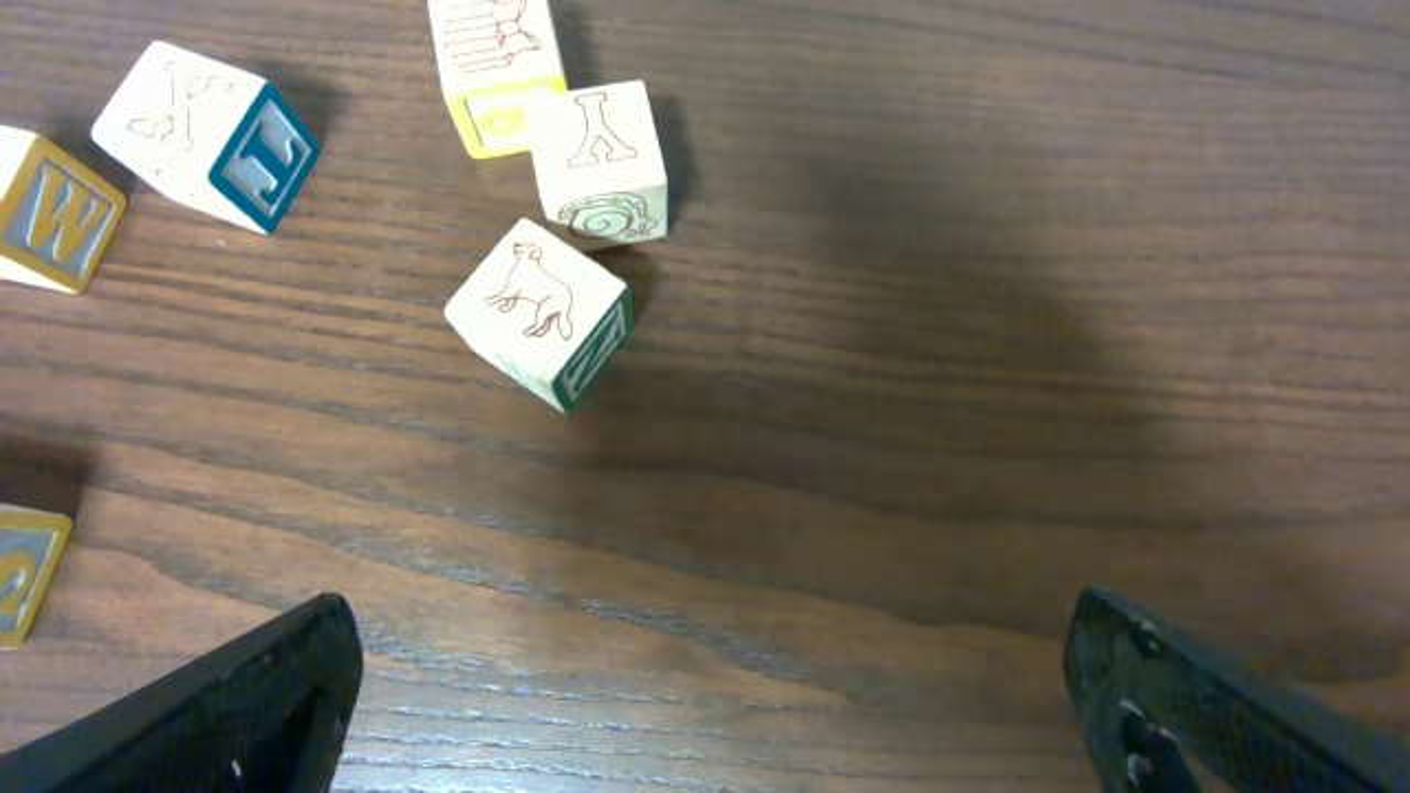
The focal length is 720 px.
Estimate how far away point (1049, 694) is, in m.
0.172
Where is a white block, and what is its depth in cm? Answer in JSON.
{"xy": [600, 166], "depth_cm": 16.7}
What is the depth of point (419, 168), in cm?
19.9
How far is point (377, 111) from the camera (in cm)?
20.3
